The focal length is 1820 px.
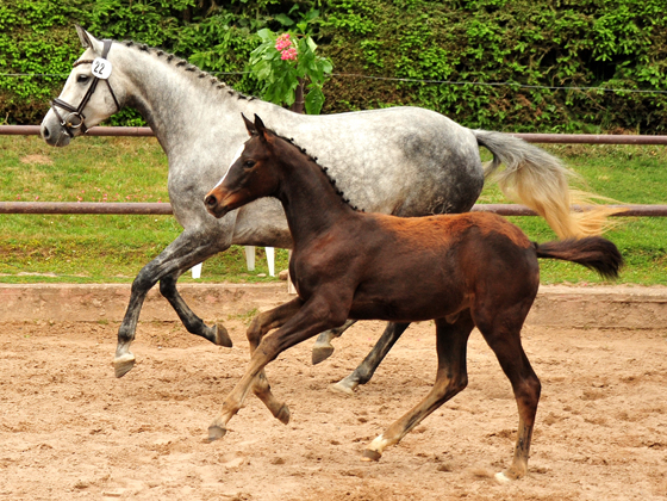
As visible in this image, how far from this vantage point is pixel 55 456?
7904 millimetres

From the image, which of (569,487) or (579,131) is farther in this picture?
(579,131)

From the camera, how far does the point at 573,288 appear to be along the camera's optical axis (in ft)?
46.2

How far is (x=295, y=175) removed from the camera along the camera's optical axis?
8.11 m

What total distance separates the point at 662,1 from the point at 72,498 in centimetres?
1552

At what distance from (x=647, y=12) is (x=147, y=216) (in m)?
6.64

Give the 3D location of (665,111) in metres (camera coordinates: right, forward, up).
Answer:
(3.96, 21.72, 1.65)

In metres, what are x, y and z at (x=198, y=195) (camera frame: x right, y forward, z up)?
(-0.77, 10.34, 0.31)

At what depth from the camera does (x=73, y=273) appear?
14998 millimetres

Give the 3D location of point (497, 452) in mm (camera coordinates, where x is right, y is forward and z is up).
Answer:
(751, 8351, -926)

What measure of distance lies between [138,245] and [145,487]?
935 centimetres

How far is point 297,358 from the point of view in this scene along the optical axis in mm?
12069

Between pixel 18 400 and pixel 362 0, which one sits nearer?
pixel 18 400

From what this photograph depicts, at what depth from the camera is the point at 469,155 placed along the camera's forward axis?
1137 cm

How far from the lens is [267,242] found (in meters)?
10.8

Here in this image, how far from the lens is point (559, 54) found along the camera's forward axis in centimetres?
2182

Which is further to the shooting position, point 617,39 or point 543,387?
point 617,39

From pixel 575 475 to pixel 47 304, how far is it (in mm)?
6552

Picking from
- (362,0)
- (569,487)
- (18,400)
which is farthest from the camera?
(362,0)

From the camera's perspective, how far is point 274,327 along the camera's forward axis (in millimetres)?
8648

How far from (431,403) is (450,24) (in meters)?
13.5

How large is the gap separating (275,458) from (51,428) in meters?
1.31

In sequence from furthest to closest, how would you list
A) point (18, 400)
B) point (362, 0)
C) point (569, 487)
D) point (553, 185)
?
point (362, 0) → point (553, 185) → point (18, 400) → point (569, 487)
